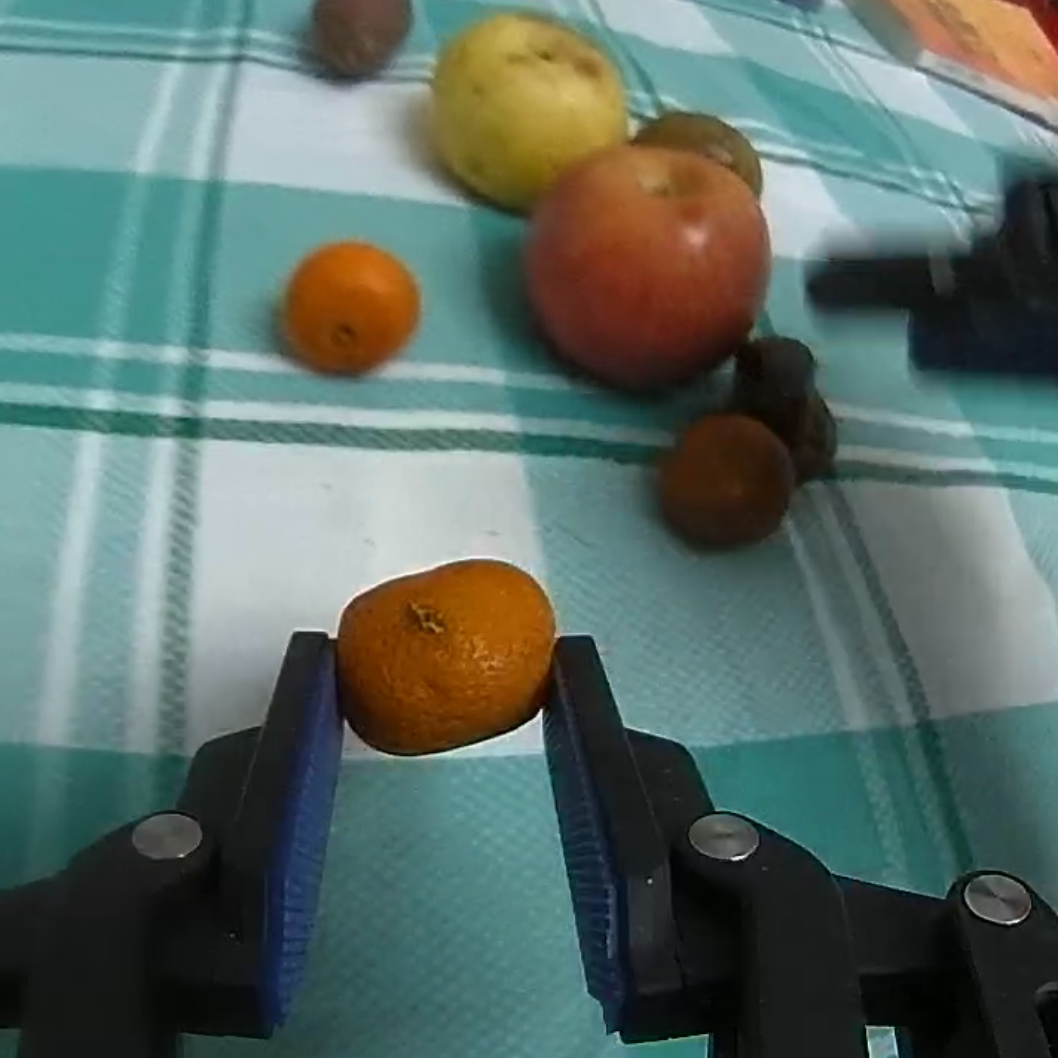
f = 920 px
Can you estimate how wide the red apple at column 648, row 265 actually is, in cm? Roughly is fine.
About 7 cm.
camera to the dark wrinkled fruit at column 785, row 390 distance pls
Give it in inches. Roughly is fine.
Maybe 9 in.
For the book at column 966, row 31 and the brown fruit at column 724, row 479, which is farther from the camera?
The book is more distant.
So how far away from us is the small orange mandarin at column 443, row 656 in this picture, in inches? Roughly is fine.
Estimated at 4 in.
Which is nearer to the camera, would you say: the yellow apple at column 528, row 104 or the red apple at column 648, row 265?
Closer: the red apple
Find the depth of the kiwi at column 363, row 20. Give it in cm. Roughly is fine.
Its depth is about 31 cm.
